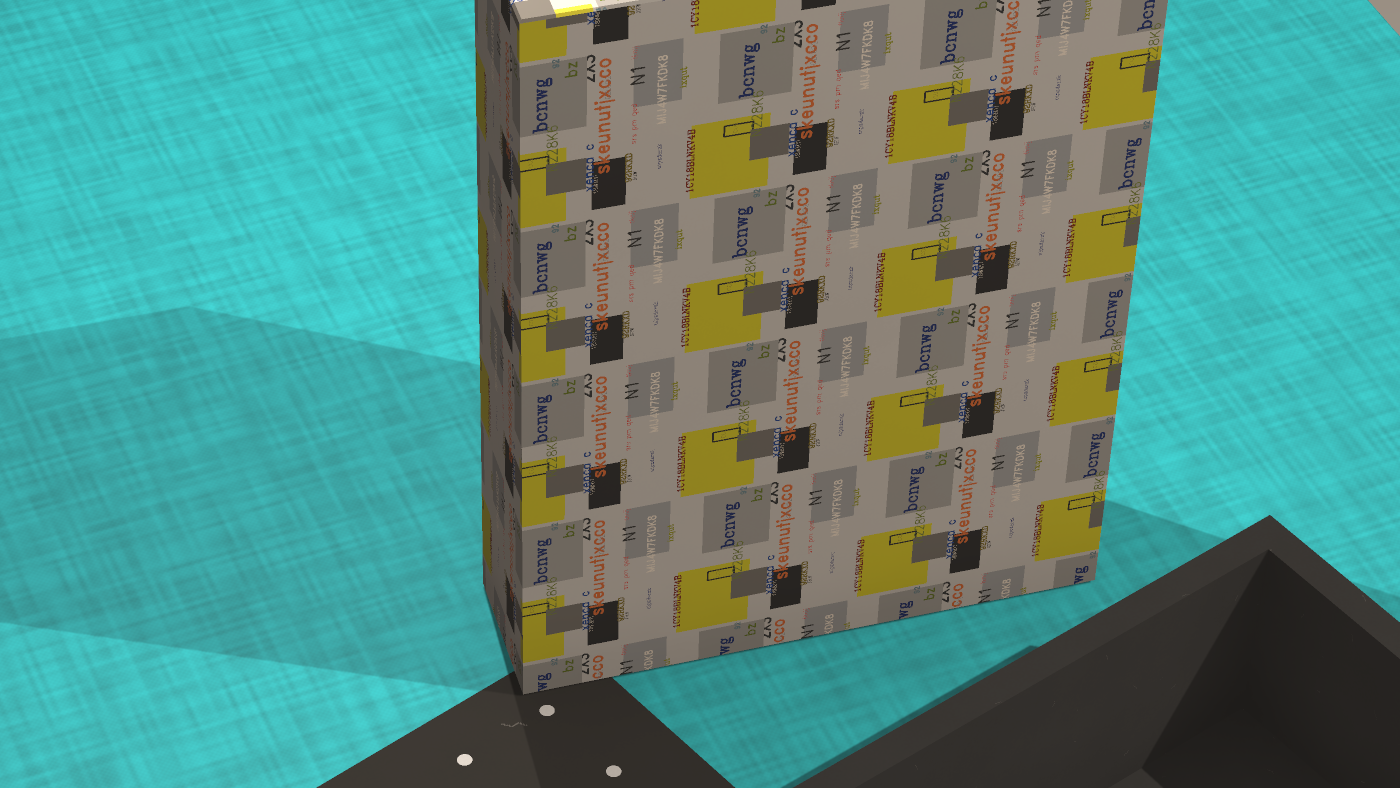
the spot at pixel <1398, 648> z-depth (meters): 1.28
the spot at pixel <1053, 463> depth value (meters): 1.36
camera-to-spot at pixel <1370, 665> distance (meters): 1.29
depth to the spot at pixel <507, 494> (meters): 1.32
